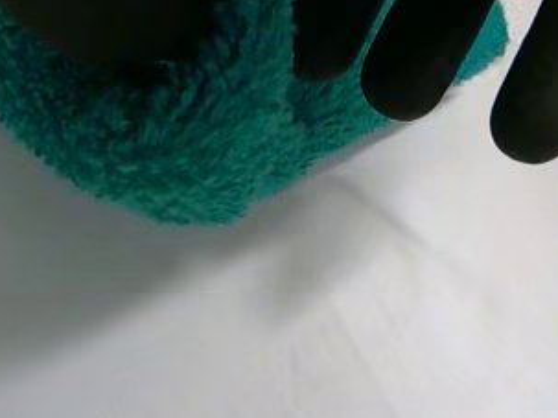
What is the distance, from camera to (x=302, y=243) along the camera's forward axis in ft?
0.604

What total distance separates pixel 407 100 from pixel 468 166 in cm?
14.4

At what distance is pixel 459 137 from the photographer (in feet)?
0.888

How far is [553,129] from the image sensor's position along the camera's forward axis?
4.69 inches

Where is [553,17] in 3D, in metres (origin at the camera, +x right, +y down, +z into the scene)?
(0.046, -0.032, 0.118)

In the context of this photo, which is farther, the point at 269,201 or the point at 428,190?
the point at 428,190

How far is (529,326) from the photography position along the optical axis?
9.54 inches

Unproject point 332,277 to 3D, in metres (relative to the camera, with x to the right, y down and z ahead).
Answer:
(0.014, 0.017, 0.186)

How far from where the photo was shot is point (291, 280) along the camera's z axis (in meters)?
0.176

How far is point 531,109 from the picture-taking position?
0.391 feet

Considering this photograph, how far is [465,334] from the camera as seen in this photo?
215mm

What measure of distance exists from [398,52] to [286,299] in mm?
69

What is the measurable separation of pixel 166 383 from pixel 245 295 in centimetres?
2.9

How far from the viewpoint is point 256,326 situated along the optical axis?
0.534ft

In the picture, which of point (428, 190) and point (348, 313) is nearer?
point (348, 313)

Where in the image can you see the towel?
(188,146)

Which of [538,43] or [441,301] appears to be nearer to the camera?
[538,43]

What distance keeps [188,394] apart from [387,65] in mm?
73
